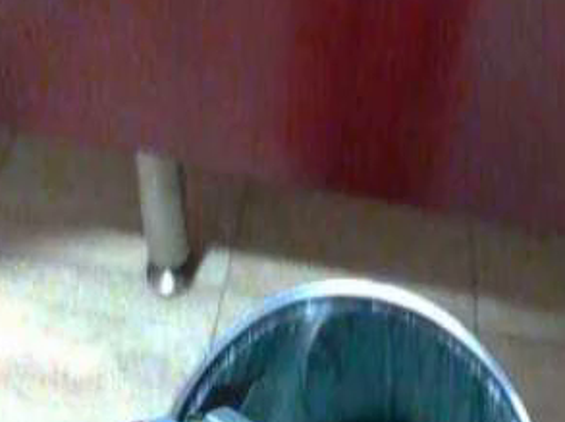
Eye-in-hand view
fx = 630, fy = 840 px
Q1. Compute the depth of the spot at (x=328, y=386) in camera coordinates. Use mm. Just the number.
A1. 472

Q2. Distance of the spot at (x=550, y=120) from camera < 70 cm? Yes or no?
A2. yes

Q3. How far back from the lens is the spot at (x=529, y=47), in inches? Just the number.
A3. 17.8

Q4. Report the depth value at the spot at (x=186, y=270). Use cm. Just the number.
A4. 76.6

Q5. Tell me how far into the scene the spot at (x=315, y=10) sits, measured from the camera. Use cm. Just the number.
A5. 46.8

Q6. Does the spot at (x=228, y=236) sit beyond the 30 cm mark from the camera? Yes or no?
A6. yes

